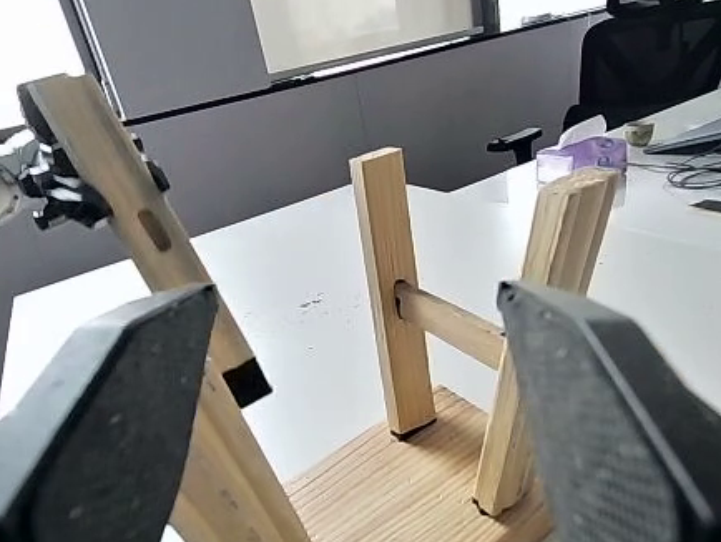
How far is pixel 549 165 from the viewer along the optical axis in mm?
856

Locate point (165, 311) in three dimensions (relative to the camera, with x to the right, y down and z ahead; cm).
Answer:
(-3.2, 0.7, 8.3)

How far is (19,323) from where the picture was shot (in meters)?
0.795

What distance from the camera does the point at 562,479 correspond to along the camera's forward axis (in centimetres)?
7.7

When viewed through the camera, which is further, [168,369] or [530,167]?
[530,167]

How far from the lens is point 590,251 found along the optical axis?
0.653 ft

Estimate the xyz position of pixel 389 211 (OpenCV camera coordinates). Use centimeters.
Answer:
(1.8, -3.7, 31.6)

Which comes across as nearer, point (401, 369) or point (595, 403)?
point (595, 403)

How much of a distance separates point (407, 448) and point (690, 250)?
444mm

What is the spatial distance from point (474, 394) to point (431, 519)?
15.3 centimetres

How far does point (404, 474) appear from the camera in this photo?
33.8 centimetres

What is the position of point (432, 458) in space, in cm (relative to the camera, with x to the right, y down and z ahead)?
(5.0, 12.8, 34.6)

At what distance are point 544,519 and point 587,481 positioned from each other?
0.868ft

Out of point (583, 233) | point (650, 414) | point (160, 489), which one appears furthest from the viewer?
point (583, 233)

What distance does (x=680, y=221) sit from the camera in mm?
648

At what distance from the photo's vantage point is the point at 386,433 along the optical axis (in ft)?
1.239

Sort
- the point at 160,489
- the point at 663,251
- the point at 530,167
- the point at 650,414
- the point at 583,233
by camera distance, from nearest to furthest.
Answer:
1. the point at 650,414
2. the point at 160,489
3. the point at 583,233
4. the point at 663,251
5. the point at 530,167

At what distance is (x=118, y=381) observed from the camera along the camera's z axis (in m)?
0.069

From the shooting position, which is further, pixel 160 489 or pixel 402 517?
pixel 402 517

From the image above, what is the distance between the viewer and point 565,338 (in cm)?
7.5

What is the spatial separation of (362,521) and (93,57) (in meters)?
1.437

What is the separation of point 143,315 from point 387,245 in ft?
0.815

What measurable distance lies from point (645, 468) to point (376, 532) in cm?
28.3
